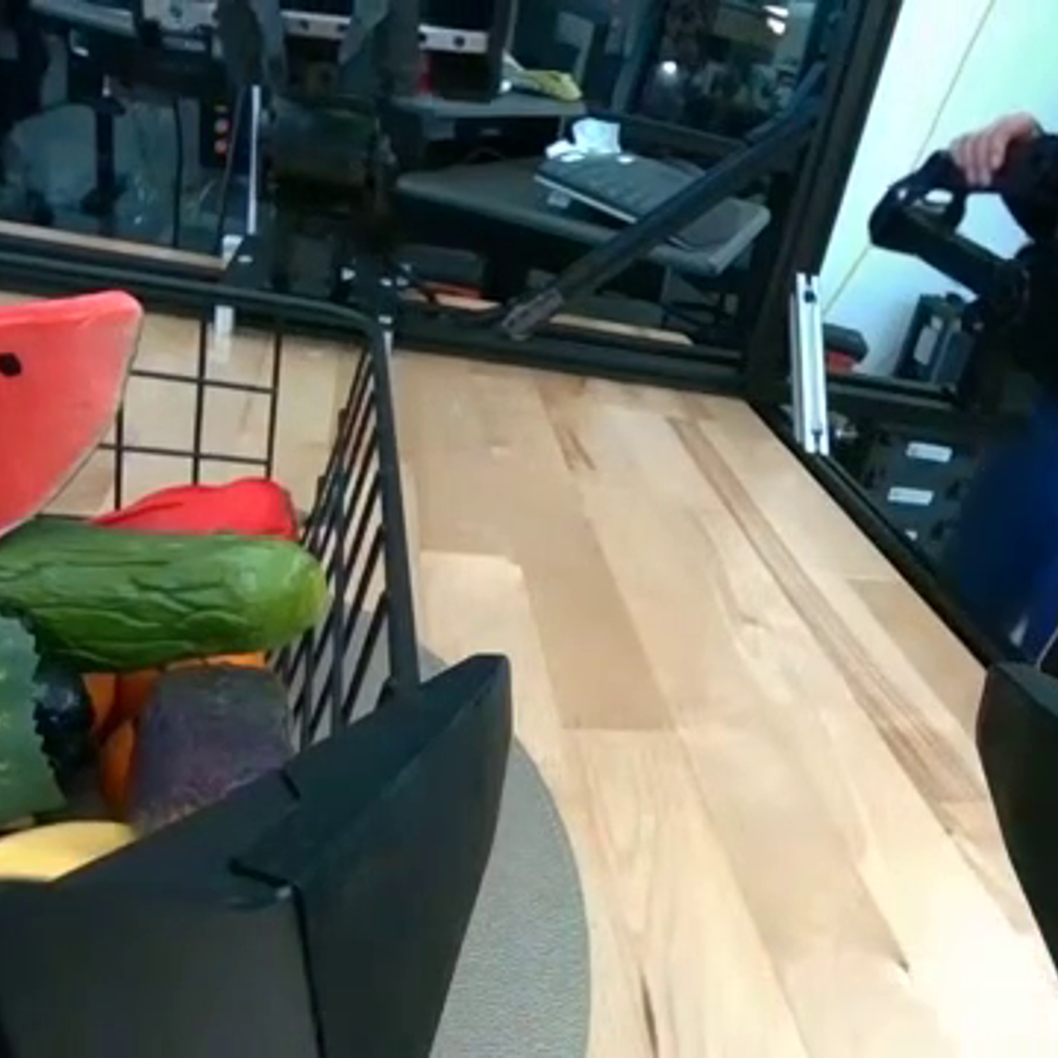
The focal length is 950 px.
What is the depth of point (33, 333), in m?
0.22
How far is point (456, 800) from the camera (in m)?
0.09
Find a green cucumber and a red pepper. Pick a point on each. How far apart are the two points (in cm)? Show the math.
Green cucumber: pixel (136, 601), depth ≈ 24.8 cm
Red pepper: pixel (248, 509), depth ≈ 33.3 cm
Offset across the image ≈ 2.8 cm
Depth offset = 33.3 − 24.8 = 8.5 cm
Total distance = √(offset across the image² + depth offset²) = √(2.8² + 8.5²) = 8.9 cm
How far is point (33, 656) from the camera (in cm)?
19.8
